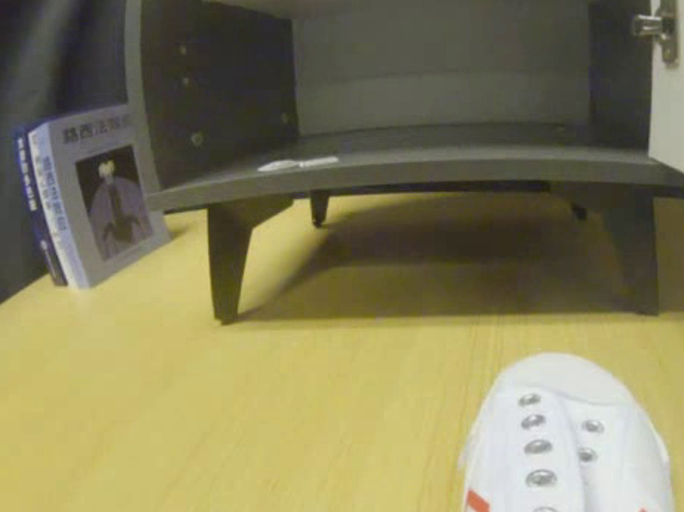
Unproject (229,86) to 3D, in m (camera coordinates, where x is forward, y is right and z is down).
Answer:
(0.431, -0.116, -0.187)

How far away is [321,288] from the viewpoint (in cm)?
42.9

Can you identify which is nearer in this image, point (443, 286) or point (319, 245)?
point (443, 286)

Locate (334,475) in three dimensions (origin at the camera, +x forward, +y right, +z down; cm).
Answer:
(21.4, -0.9, 12.0)

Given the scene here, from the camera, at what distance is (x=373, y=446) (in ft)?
0.758

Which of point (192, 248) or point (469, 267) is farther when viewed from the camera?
point (192, 248)

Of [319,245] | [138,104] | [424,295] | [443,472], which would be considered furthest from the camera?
[319,245]

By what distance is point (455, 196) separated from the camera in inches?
26.98

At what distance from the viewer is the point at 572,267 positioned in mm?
413

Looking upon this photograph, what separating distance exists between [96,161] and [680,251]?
0.704m

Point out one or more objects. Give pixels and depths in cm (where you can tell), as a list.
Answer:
- grey shoe cabinet (398,161): 29.5 cm
- white shoe (576,471)
- wooden floor (115,456): 24.9 cm

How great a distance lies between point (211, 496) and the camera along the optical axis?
21.0 cm

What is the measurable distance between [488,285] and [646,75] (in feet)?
0.771

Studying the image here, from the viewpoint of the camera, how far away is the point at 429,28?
51.7cm

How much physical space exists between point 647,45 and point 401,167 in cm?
19.2

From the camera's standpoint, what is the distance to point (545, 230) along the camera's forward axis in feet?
1.690

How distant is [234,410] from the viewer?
0.277 meters

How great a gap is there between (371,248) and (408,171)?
22.7 centimetres
